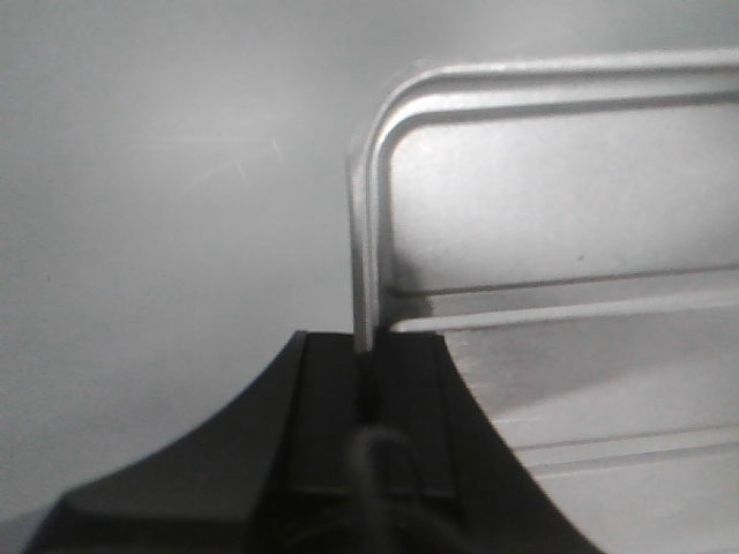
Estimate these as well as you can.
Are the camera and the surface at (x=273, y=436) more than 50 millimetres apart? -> Yes
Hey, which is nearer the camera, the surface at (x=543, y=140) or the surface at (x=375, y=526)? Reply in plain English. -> Of the surface at (x=543, y=140) and the surface at (x=375, y=526), the camera is closer to the surface at (x=375, y=526).
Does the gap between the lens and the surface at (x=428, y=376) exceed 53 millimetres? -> Yes
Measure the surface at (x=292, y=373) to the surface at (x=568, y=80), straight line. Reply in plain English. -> The 3D distance between the surface at (x=292, y=373) and the surface at (x=568, y=80) comes to 90 millimetres.
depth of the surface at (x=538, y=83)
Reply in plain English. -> The photo places the surface at (x=538, y=83) at a depth of 130 millimetres.
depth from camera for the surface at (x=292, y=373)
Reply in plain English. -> Relative to the camera, the surface at (x=292, y=373) sits at a depth of 100 millimetres.
